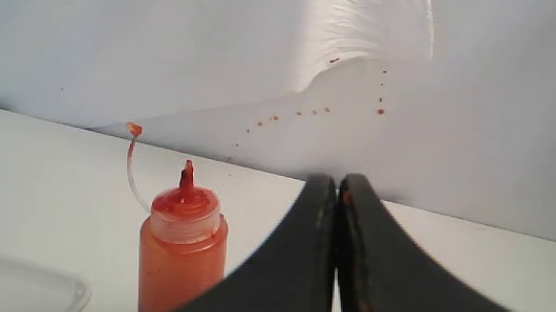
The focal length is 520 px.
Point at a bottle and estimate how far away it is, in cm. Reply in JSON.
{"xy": [186, 229], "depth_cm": 41.0}
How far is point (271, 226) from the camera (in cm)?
71.9
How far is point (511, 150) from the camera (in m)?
0.766
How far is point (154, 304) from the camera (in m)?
0.427
